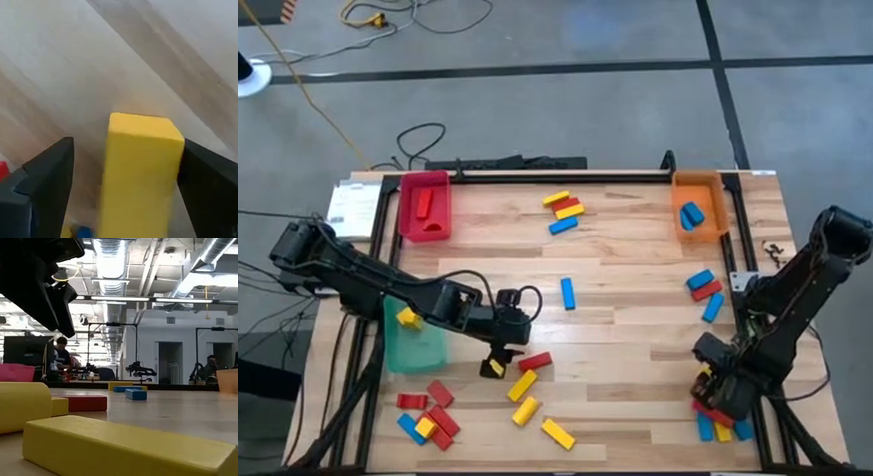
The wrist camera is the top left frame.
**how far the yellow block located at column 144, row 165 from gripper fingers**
1.9 centimetres

